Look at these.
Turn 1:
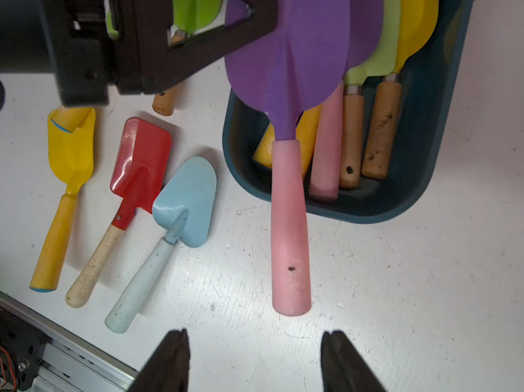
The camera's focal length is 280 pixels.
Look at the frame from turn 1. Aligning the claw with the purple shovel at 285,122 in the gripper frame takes 13 millimetres right and 42 millimetres up.
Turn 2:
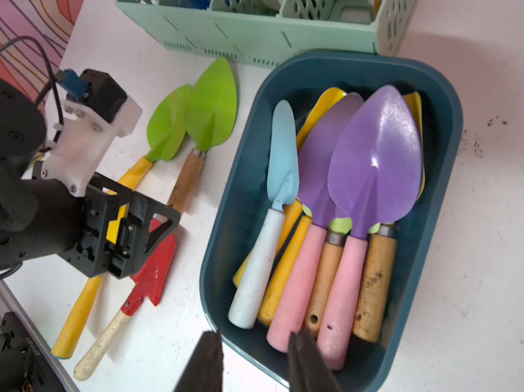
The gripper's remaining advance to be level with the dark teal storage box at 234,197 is 178 millimetres.
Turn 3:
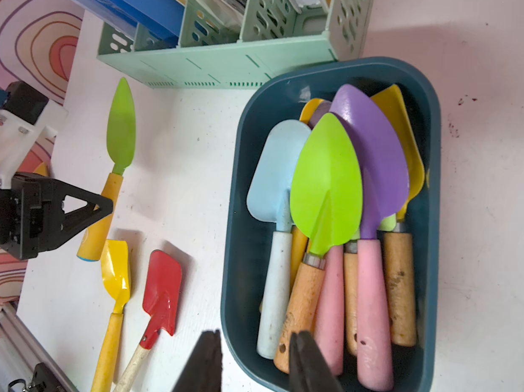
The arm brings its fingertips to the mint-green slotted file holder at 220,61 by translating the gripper 45 millimetres left, 65 millimetres up and 253 millimetres forward.
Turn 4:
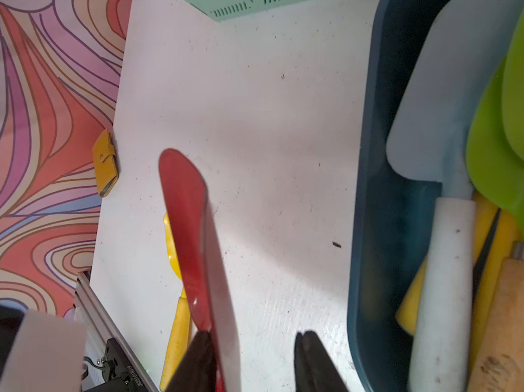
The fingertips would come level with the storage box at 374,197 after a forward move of 80 millimetres.
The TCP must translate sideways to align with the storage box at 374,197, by 63 millimetres right.
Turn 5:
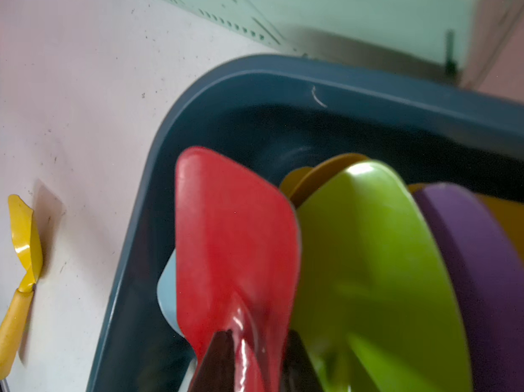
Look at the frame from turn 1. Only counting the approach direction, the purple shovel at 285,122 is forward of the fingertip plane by 113 millimetres.
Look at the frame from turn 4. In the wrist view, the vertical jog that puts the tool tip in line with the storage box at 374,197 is 11 millimetres up.
